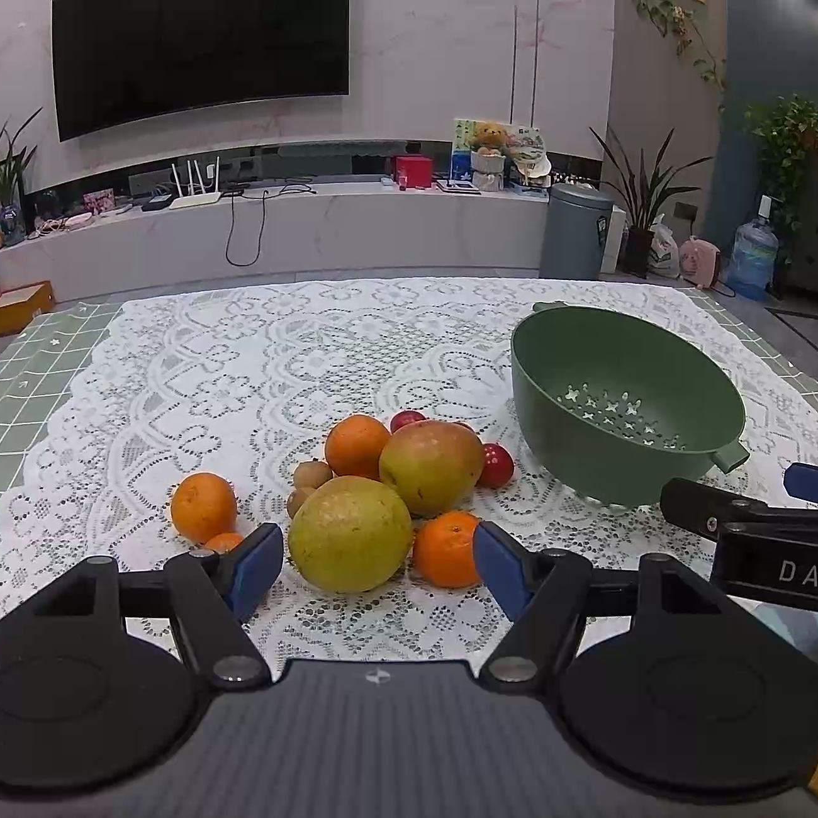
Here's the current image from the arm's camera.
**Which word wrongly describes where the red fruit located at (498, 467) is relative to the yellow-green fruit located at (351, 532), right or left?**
left

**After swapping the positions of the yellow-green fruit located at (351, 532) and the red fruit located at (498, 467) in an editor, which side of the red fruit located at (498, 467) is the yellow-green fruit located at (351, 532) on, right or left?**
right

